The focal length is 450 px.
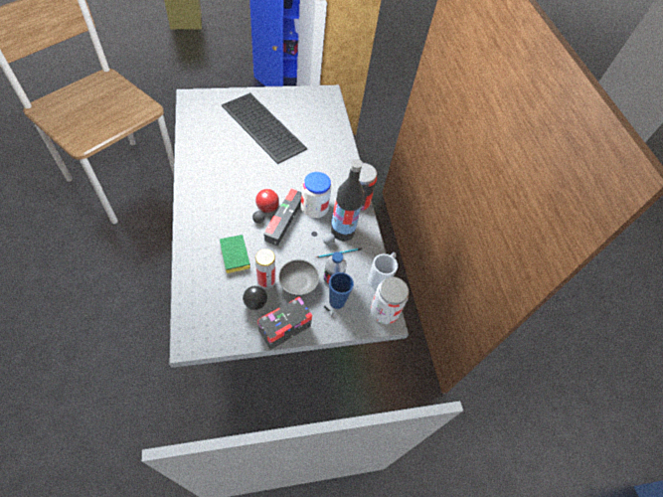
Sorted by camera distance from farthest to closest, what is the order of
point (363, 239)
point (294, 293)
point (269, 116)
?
point (269, 116) → point (363, 239) → point (294, 293)

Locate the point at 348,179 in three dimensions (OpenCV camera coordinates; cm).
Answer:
(4.4, -18.5, 119.8)

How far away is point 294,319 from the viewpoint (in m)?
1.15

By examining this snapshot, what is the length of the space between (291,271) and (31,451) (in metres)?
1.21

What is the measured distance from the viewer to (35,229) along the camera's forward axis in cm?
211.0

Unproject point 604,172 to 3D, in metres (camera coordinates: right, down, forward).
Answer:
(0.558, -0.156, 0.922)

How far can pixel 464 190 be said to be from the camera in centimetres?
152.0

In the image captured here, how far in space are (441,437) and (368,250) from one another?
0.90 m

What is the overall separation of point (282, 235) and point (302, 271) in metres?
0.14

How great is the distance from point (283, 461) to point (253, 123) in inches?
43.66

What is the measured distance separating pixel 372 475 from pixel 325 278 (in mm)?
875

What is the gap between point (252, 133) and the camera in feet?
5.20

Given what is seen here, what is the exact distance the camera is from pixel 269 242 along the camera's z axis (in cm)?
134.7

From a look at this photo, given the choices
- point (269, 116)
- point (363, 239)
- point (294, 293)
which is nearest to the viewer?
point (294, 293)

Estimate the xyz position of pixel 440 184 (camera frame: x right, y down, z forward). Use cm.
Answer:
(41.3, -24.3, 170.2)

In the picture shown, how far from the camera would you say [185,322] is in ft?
3.90

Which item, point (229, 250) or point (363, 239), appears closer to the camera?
point (229, 250)

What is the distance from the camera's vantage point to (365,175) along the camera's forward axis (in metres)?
1.35

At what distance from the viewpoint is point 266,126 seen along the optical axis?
1609 millimetres

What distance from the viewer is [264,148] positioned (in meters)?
1.55

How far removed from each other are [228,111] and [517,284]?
114.7 cm
